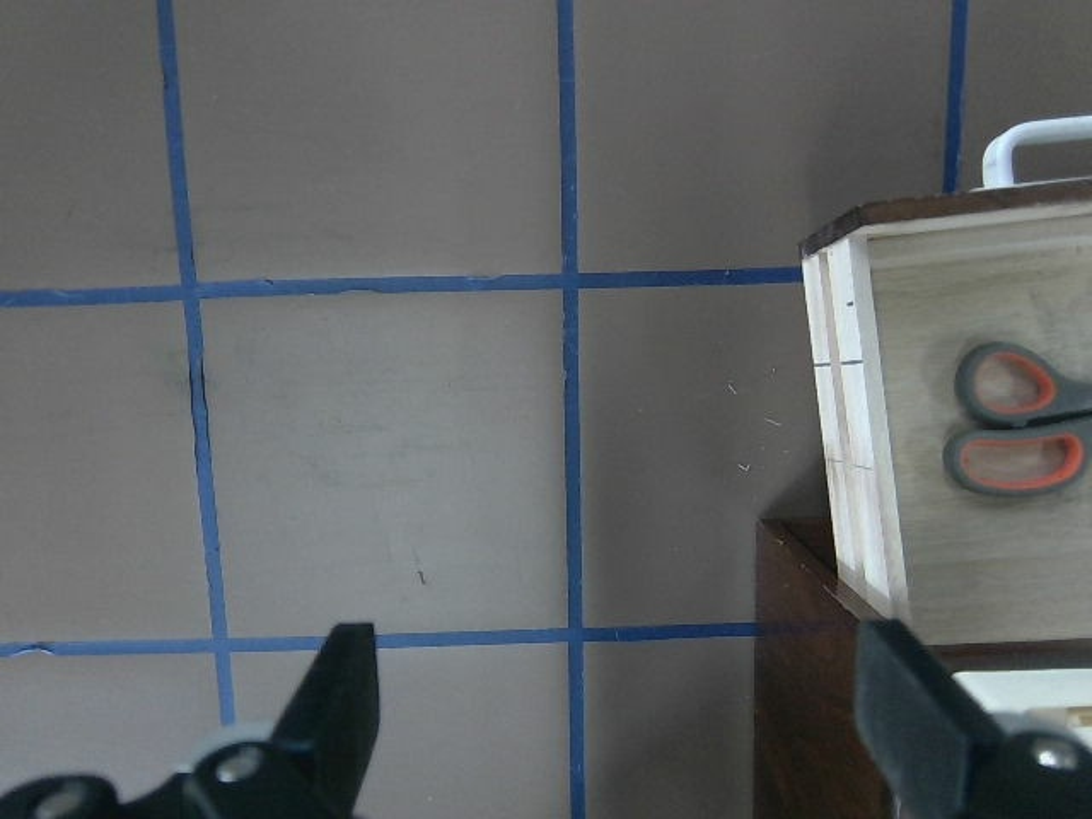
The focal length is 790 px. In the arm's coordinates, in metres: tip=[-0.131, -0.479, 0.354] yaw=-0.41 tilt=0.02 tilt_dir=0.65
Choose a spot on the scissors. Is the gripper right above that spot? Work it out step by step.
Scissors: pixel (1033, 453)
Going straight down, the gripper lands at: (564, 452)
Error right in the image ~ 0.234 m
Error up in the image ~ 0.014 m
Image right, in the arm's axes = (cos(yaw), sin(yaw)) = (cos(-0.41), sin(-0.41)) = (0.917, -0.399)
Image up, in the arm's axes = (-sin(yaw), cos(yaw)) = (0.399, 0.917)
Move = error right * image right + error up * image up = 0.234 * (0.917, -0.399) + 0.014 * (0.399, 0.917) = (0.220, -0.081) m
New position = tip + move = (-0.131, -0.479) + (0.220, -0.081) = (0.089, -0.560) m
Distance to move = sqrt(0.220**2 + (-0.081)**2) = 0.234 m
Lined up (within 0.02 m)? 0.234 >= 0.02, so no
